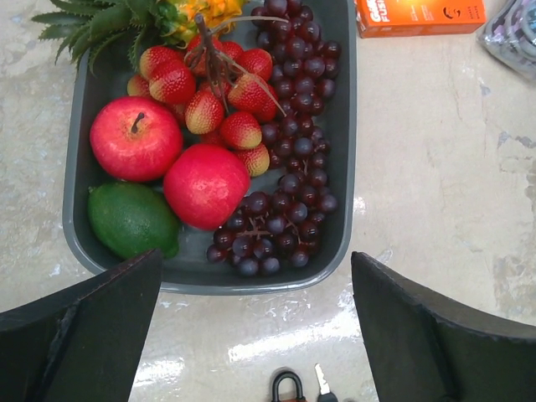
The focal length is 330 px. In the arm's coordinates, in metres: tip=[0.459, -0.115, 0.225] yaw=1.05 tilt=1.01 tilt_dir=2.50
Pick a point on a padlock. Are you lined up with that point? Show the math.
Padlock: pixel (286, 374)
Going straight down, the gripper lands at: (229, 255)
Gap right in the picture ≈ 0.062 m
Gap up in the picture ≈ -0.124 m
Picture right, in the arm's axes = (cos(yaw), sin(yaw)) = (cos(1.05), sin(1.05)) = (0.498, 0.867)
Picture up, in the arm's axes = (-sin(yaw), cos(yaw)) = (-0.867, 0.498)
Move = gap right * picture right + gap up * picture up = 0.062 * (0.498, 0.867) + (-0.124) * (-0.867, 0.498) = (0.138, -0.008) m
New position = tip + move = (0.459, -0.115) + (0.138, -0.008) = (0.597, -0.123) m
Length of the move = sqrt(0.138^2 + (-0.008)^2) = 0.138 m
Lined up (within 0.02 m)? 0.138 >= 0.02, so no
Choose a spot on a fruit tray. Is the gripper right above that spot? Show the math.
Fruit tray: pixel (188, 274)
Going straight down, the gripper lands at: (229, 255)
Gap right in the picture ≈ -0.039 m
Gap up in the picture ≈ -0.018 m
Picture right, in the arm's axes = (cos(yaw), sin(yaw)) = (cos(1.05), sin(1.05)) = (0.498, 0.867)
Picture up, in the arm's axes = (-sin(yaw), cos(yaw)) = (-0.867, 0.498)
Move = gap right * picture right + gap up * picture up = -0.039 * (0.498, 0.867) + (-0.018) * (-0.867, 0.498) = (-0.004, -0.043) m
New position = tip + move = (0.459, -0.115) + (-0.004, -0.043) = (0.455, -0.158) m
Length of the move = sqrt((-0.004)^2 + (-0.043)^2) = 0.043 m
Lined up (within 0.02 m)? 0.043 >= 0.02, so no
